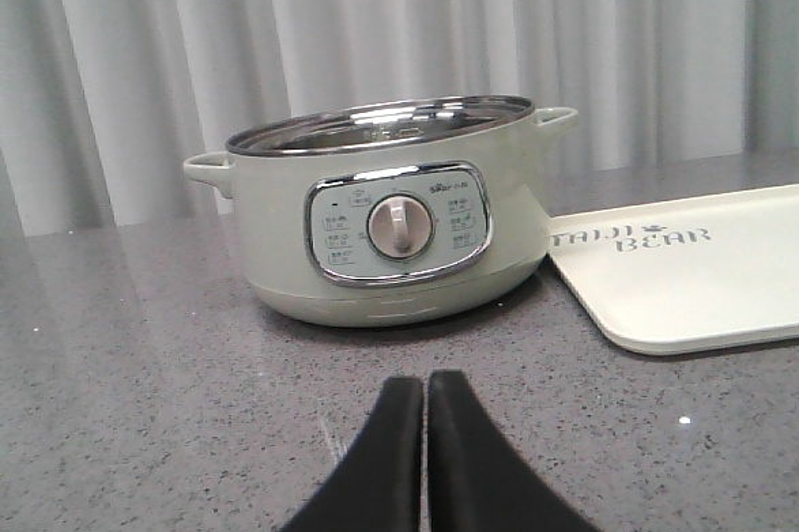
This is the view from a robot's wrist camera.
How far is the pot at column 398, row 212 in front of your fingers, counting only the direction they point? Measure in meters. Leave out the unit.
0.283
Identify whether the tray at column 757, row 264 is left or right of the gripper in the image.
right
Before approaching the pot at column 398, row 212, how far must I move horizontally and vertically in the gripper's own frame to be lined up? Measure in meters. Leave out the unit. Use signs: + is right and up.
[-0.008, -0.056]
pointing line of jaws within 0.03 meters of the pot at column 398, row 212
No.
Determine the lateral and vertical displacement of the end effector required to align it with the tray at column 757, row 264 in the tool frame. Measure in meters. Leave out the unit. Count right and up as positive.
[0.246, -0.116]
